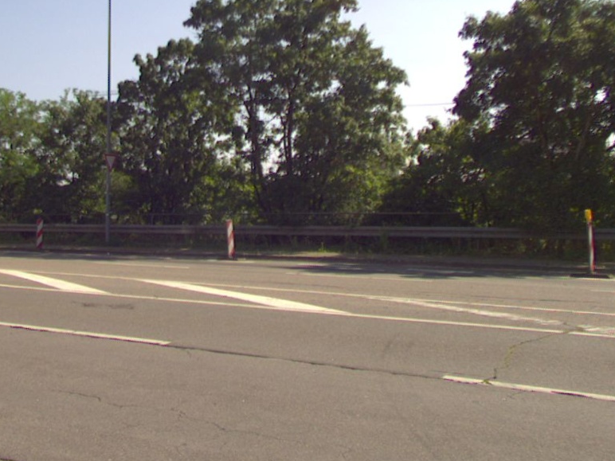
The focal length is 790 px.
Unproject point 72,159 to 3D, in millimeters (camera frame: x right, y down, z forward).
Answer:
(-9855, -2868, 32185)

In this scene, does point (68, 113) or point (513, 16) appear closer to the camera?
point (513, 16)

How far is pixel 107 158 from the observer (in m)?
29.7

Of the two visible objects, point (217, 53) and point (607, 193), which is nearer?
point (607, 193)

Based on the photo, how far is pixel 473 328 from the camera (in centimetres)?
920

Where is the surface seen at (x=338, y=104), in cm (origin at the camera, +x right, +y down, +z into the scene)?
(99, -414, 2727)

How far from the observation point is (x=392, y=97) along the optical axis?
2829cm

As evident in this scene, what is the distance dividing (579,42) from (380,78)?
931cm

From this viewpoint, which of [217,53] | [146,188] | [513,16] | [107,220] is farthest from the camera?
[107,220]

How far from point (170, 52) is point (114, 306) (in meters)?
22.2

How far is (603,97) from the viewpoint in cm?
2402

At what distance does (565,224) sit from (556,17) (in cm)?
557

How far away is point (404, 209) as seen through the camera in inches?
1024

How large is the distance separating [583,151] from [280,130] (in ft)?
38.0

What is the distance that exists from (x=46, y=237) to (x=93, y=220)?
396 centimetres

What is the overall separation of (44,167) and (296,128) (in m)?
11.3

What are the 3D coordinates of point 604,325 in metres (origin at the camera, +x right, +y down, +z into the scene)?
(3.20, 1.00, 9.54)

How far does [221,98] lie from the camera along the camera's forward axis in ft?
100

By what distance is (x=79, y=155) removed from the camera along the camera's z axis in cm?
3473

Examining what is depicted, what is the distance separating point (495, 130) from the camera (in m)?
25.2

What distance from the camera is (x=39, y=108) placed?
33.5 m

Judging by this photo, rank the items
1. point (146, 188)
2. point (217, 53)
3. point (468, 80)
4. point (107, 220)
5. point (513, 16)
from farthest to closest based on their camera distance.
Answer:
point (107, 220) > point (146, 188) > point (217, 53) > point (468, 80) > point (513, 16)
